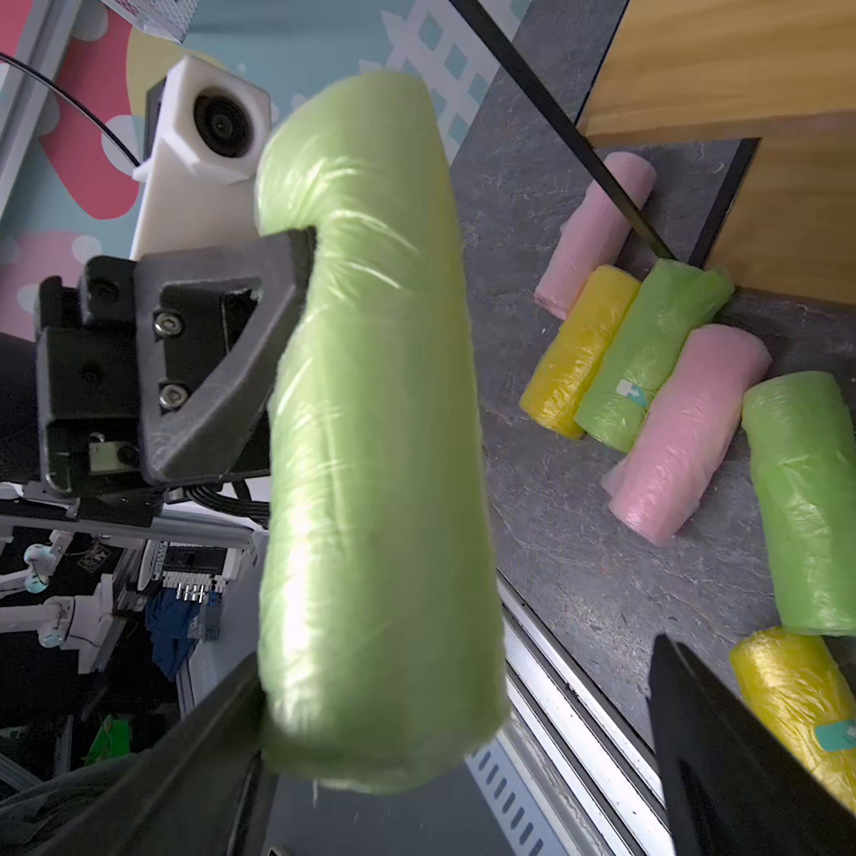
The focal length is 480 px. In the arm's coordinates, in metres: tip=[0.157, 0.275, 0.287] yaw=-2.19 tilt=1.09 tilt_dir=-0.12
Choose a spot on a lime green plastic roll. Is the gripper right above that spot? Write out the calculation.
Lime green plastic roll: at (380, 608)
Where the gripper would land: (465, 687)
Offset right in the picture ≈ 0.008 m (measured in the arm's xy plane; from this camera angle, the point appears left of the landing spot)
Offset up in the picture ≈ 0.012 m
Picture right, in the arm's axes = (cos(yaw), sin(yaw)) = (cos(-2.19), sin(-2.19)) = (-0.580, -0.814)
Picture up, in the arm's axes = (-sin(yaw), cos(yaw)) = (0.814, -0.580)
Move = offset right × picture right + offset up × picture up = 0.008 × (-0.580, -0.814) + 0.012 × (0.814, -0.580) = (0.005, -0.013) m
New position = tip + move = (0.157, 0.275) + (0.005, -0.013) = (0.162, 0.262) m
Length of the move = √(0.005² + (-0.013)²) = 0.014 m
Lined up (within 0.02 m)? 0.014 < 0.02, so yes
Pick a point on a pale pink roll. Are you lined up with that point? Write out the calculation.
Pale pink roll: at (594, 230)
Where the gripper would land: (465, 687)
Offset right in the picture ≈ -0.058 m (measured in the arm's xy plane; from this camera angle, the point appears right of the landing spot)
Offset up in the picture ≈ 0.318 m
Picture right, in the arm's axes = (cos(yaw), sin(yaw)) = (cos(-2.19), sin(-2.19)) = (-0.580, -0.814)
Picture up, in the arm's axes = (-sin(yaw), cos(yaw)) = (0.814, -0.580)
Move = offset right × picture right + offset up × picture up = -0.058 × (-0.580, -0.814) + 0.318 × (0.814, -0.580) = (0.292, -0.137) m
New position = tip + move = (0.157, 0.275) + (0.292, -0.137) = (0.449, 0.138) m
Length of the move = √(0.292² + (-0.137)²) = 0.323 m
Lined up (within 0.02 m)? 0.323 ≥ 0.02, so no
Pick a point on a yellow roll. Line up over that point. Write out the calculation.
Yellow roll: at (566, 369)
Where the gripper would land: (465, 687)
Offset right in the picture ≈ -0.100 m (measured in the arm's xy plane; from this camera angle, the point appears right of the landing spot)
Offset up in the picture ≈ 0.205 m
Picture right, in the arm's axes = (cos(yaw), sin(yaw)) = (cos(-2.19), sin(-2.19)) = (-0.580, -0.814)
Picture up, in the arm's axes = (-sin(yaw), cos(yaw)) = (0.814, -0.580)
Move = offset right × picture right + offset up × picture up = -0.100 × (-0.580, -0.814) + 0.205 × (0.814, -0.580) = (0.225, -0.037) m
New position = tip + move = (0.157, 0.275) + (0.225, -0.037) = (0.382, 0.238) m
Length of the move = √(0.225² + (-0.037)²) = 0.228 m
Lined up already (within 0.02 m)? 0.228 ≥ 0.02, so no
